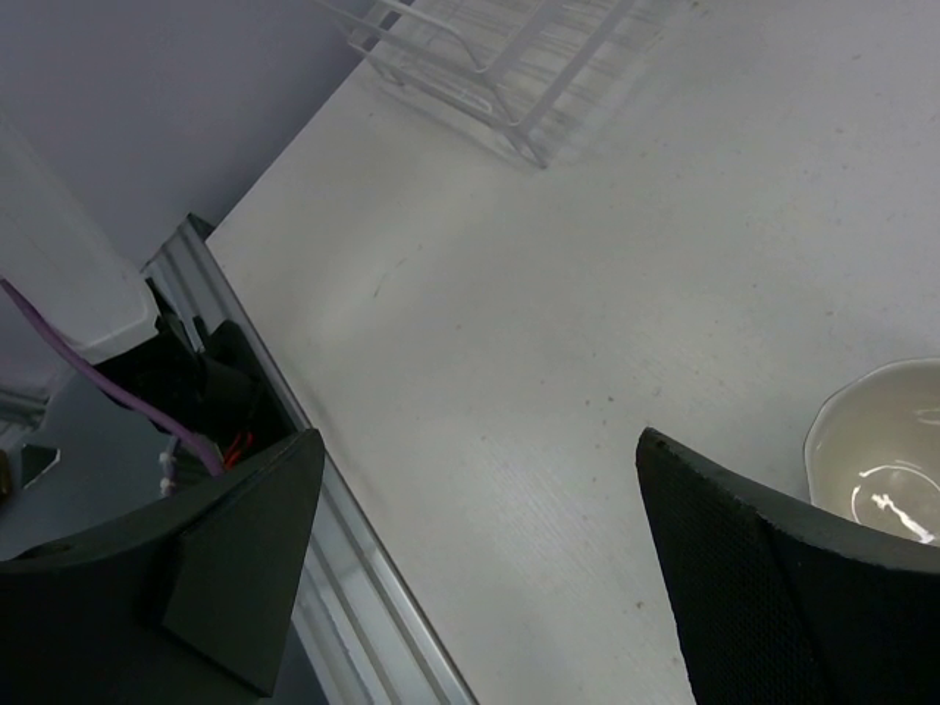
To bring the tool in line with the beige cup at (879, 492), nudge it right.
